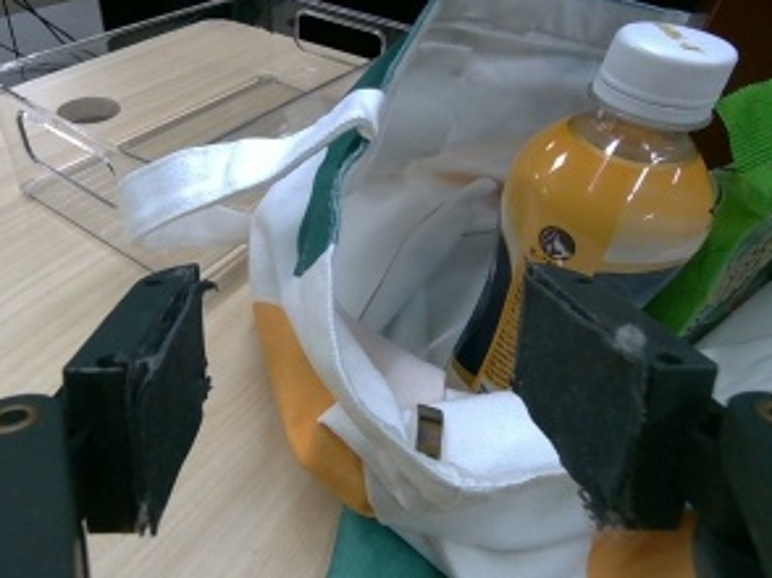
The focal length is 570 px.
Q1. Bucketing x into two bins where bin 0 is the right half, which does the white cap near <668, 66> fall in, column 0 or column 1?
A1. Column 0.

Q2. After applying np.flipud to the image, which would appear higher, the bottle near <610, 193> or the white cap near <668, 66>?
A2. The bottle.

